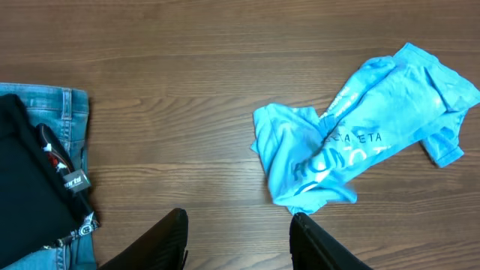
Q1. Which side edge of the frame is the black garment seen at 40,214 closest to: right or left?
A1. left

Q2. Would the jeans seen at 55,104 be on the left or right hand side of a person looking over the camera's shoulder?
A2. left

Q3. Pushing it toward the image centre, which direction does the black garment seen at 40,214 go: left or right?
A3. right

